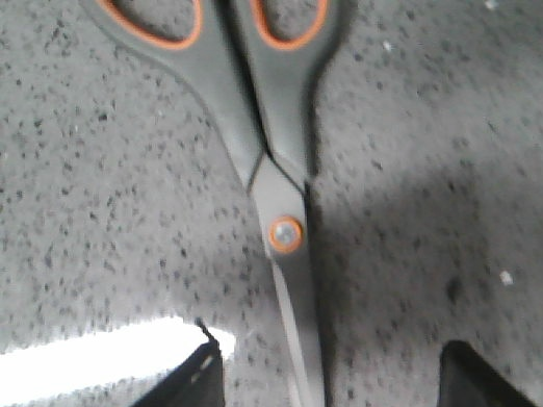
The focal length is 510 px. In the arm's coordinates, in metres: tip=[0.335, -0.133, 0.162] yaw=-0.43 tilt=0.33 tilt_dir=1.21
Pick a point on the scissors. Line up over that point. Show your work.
Scissors: at (283, 233)
Where the gripper would land: (341, 328)
Error right in the image ≈ -0.018 m
Error up in the image ≈ 0.032 m
Image right, in the arm's axes = (cos(yaw), sin(yaw)) = (cos(-0.43), sin(-0.43)) = (0.909, -0.417)
Image up, in the arm's axes = (-sin(yaw), cos(yaw)) = (0.417, 0.909)
Move = error right * image right + error up * image up = -0.018 * (0.909, -0.417) + 0.032 * (0.417, 0.909) = (-0.003, 0.037) m
Goal = tip + move = (0.335, -0.133) + (-0.003, 0.037) = (0.332, -0.096) m
Distance to move = sqrt((-0.003)^2 + 0.037^2) = 0.037 m
Lined up to begin with (within 0.02 m)? 0.037 >= 0.02, so no
